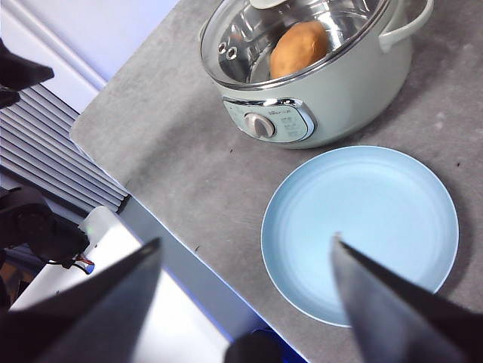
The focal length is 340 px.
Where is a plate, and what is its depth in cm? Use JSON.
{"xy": [373, 194], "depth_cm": 38.3}
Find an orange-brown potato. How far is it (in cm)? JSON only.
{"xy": [303, 45], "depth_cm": 41.6}
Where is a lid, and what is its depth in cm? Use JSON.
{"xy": [242, 33], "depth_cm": 46.8}
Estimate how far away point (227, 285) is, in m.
0.422
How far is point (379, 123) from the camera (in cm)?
42.8
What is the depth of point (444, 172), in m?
0.363
